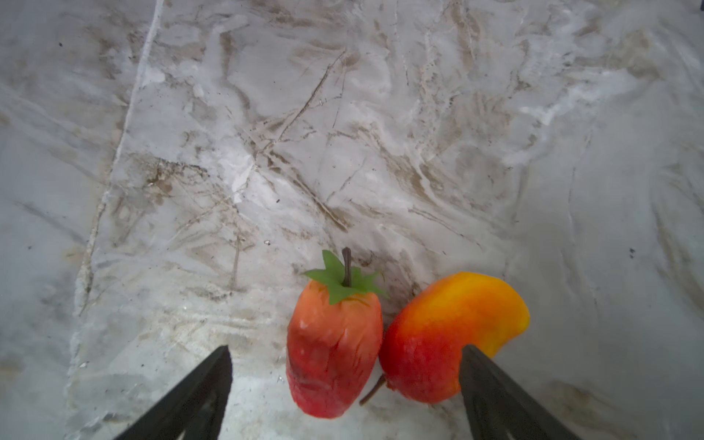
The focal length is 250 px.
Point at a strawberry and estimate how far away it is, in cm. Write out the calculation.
Position in the image: (334, 343)
Edge pixels: (289, 322), (377, 354)
Span in the image = √((377 - 289)² + (354 - 322)²) = 94 px
Real span ≈ 4.4 cm
Depth = focal length · real span / span in the image = 250 · 4.4 / 94 = 11.7 cm
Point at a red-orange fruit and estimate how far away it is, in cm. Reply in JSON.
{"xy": [449, 327], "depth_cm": 12.1}
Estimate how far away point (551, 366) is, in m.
0.16
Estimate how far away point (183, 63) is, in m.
0.19
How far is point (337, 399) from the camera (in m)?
0.12
